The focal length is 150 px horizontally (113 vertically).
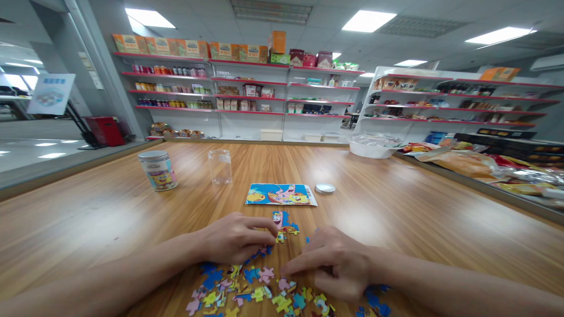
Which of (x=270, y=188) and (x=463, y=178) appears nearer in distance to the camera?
(x=270, y=188)

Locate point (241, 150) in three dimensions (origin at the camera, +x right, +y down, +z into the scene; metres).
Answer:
(-0.193, -0.052, 0.725)

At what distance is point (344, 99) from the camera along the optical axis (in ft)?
9.812

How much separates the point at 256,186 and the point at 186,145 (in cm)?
59.2

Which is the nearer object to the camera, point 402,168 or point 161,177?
point 161,177

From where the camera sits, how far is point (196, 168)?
20.35 inches

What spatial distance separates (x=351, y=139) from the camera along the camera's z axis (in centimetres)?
77.7

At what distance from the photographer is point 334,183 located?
45.8cm

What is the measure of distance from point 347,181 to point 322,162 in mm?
176

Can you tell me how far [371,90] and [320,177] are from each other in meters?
3.147

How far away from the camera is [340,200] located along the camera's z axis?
0.379 m

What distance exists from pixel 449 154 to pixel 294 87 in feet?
8.310

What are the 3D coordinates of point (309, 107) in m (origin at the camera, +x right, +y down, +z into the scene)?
(0.502, -1.230, 2.758)

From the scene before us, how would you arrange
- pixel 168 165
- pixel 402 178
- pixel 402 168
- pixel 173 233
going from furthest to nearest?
pixel 402 168 → pixel 402 178 → pixel 168 165 → pixel 173 233

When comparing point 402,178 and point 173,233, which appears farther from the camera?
point 402,178

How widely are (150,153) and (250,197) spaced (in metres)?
0.271

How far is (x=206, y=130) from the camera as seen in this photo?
123.40 inches

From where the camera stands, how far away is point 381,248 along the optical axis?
8.54 inches

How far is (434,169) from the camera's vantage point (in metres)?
0.589

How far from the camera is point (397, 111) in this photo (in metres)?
3.141

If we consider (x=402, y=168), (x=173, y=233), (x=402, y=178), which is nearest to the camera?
(x=173, y=233)

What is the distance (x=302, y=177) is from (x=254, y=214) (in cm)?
22.4

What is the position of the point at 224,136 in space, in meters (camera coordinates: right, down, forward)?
(-1.137, -0.582, 2.999)
